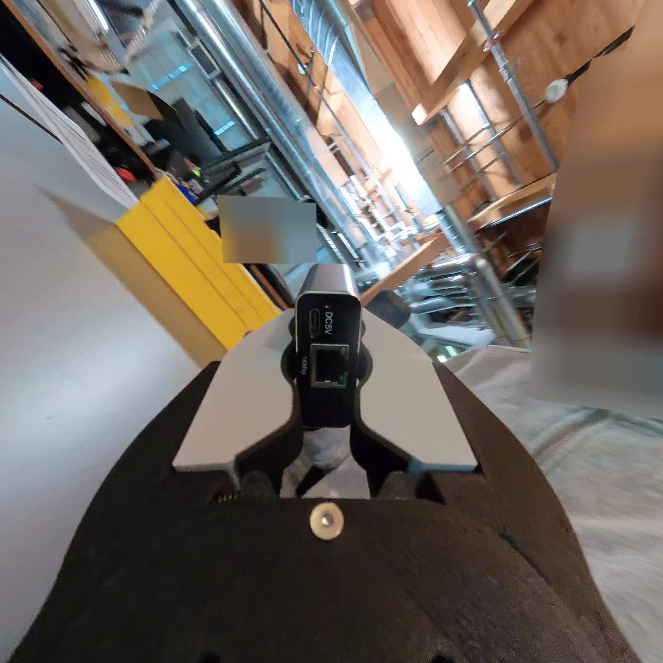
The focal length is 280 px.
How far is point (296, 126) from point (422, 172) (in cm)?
308.2

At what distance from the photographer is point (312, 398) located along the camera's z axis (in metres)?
0.103

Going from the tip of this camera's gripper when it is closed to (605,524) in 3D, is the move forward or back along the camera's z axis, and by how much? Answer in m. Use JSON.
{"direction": "forward", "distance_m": 0.044}

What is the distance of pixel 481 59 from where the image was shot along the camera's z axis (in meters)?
2.290

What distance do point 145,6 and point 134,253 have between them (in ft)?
0.907

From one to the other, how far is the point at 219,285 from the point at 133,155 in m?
2.820

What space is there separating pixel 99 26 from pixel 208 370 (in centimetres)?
39.2

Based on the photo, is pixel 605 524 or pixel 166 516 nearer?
pixel 166 516

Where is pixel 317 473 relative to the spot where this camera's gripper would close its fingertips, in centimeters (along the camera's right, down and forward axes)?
(-1.9, 21.2, 25.1)

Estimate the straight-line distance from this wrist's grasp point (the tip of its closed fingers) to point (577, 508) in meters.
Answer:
0.234

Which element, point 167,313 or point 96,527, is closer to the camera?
point 96,527

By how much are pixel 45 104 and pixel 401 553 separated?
2.899ft

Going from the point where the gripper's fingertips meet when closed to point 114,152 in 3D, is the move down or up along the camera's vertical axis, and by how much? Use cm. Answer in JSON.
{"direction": "up", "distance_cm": 164.9}

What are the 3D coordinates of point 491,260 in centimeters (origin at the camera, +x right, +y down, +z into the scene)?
(184.9, -82.2, 320.7)

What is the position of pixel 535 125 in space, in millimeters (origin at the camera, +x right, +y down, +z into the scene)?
(1326, -1339, 1809)

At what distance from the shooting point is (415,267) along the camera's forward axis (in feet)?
10.673

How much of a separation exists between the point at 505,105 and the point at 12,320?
347.9cm

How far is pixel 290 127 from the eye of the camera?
4.683m

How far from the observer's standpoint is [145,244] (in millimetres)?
414

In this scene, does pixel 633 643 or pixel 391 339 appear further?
pixel 633 643

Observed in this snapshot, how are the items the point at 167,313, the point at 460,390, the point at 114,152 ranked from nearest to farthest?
the point at 460,390, the point at 167,313, the point at 114,152

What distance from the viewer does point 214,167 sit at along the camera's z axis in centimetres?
110.3

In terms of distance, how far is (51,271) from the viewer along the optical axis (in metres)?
0.203

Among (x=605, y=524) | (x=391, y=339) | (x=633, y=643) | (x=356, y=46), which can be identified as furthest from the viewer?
(x=356, y=46)

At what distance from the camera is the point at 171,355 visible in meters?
0.273

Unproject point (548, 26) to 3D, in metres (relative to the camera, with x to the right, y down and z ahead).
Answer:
(1.494, -2.094, 1.911)

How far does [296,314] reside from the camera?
9.2cm
